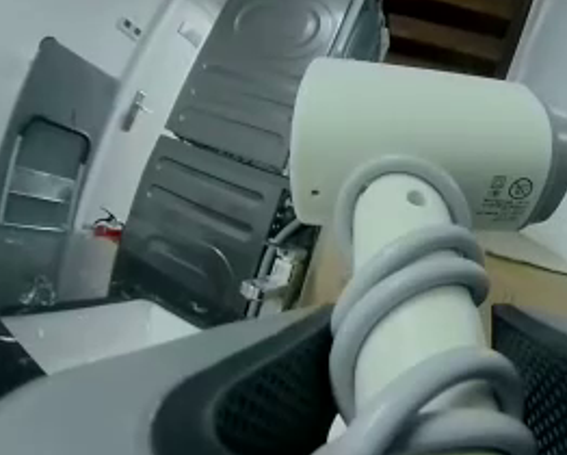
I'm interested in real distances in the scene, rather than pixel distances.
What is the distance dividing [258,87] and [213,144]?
228 mm

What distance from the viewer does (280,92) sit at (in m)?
0.980

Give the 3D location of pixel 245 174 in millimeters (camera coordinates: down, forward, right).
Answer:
(-155, 1015, -116)

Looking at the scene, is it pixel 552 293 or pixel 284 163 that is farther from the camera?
pixel 284 163

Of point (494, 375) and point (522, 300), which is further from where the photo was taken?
point (522, 300)

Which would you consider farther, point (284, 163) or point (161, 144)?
point (161, 144)

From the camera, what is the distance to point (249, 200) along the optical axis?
3.299 ft

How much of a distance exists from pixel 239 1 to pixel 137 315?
105.1 centimetres

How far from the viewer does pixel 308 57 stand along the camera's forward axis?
95.0 cm

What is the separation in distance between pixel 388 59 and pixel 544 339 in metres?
2.290

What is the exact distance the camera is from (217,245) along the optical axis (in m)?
1.042

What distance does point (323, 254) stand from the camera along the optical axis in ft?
2.107

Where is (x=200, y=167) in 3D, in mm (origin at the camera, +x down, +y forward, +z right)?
(-180, 1079, -267)

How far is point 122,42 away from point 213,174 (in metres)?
1.990

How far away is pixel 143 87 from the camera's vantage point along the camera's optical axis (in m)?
2.684

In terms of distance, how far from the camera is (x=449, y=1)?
133.9 cm

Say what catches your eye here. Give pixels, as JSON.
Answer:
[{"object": "barrel", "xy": [436, 146]}, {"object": "corded handle", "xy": [427, 397]}]

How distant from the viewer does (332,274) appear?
63.5cm
